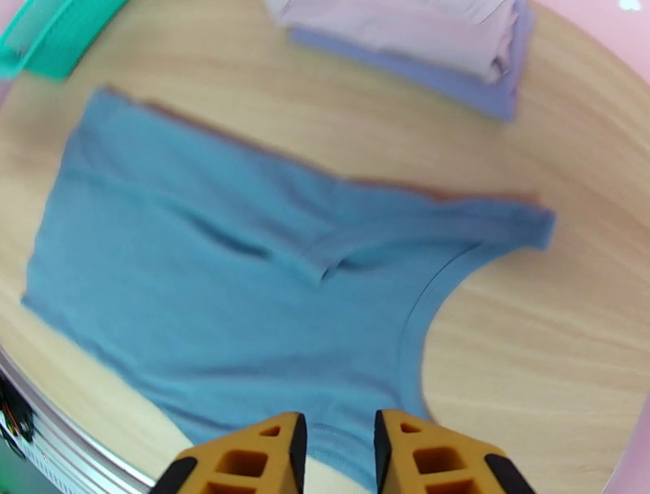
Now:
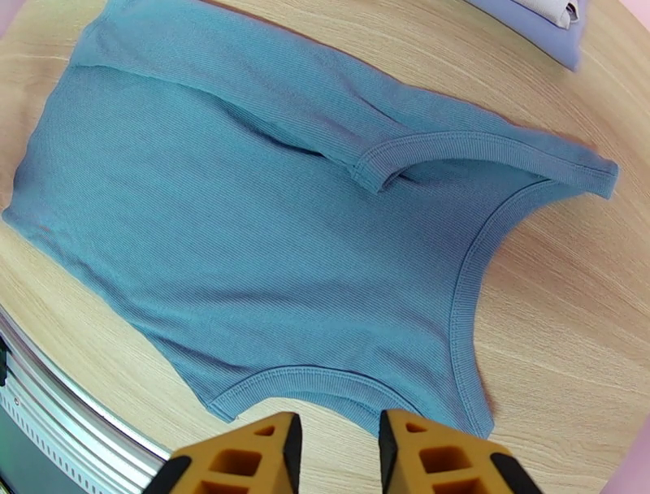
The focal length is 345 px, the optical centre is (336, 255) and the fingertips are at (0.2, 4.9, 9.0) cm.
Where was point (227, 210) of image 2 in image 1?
[204, 303]
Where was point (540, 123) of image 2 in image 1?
[475, 186]
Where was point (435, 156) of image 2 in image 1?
[367, 245]
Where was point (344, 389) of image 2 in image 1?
[313, 439]
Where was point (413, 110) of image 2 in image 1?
[346, 205]
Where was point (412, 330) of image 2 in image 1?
[364, 389]
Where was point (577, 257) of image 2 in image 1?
[522, 305]
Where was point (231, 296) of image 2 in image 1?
[215, 371]
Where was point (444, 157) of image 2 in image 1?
[375, 244]
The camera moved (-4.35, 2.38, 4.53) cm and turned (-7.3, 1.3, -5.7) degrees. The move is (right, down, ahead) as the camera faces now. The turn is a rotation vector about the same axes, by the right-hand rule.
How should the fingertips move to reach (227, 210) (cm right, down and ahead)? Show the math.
Same point in image 1: (204, 303)
Lens distortion: too large to triangulate
Depth ≈ 22.1 cm
Right of the camera ≈ -7.3 cm
Down from the camera ≈ -3.0 cm
From the fingertips = (right, down, depth) − fingertips = (-7.3, -3.0, 22.1) − (0.2, 4.9, 9.0) = (-7.5, -7.9, 13.1) cm
Is that point where the fingertips would close? no
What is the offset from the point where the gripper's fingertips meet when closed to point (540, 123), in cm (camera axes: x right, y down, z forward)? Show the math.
Same point in image 1: (475, 186)
Lens distortion: too large to triangulate
Depth ≈ 22.0 cm
Right of the camera ≈ 16.4 cm
Down from the camera ≈ -10.6 cm
From the fingertips = (right, down, depth) − fingertips = (16.4, -10.6, 22.0) − (0.2, 4.9, 9.0) = (16.2, -15.5, 13.0) cm
Is that point where the fingertips would close? no
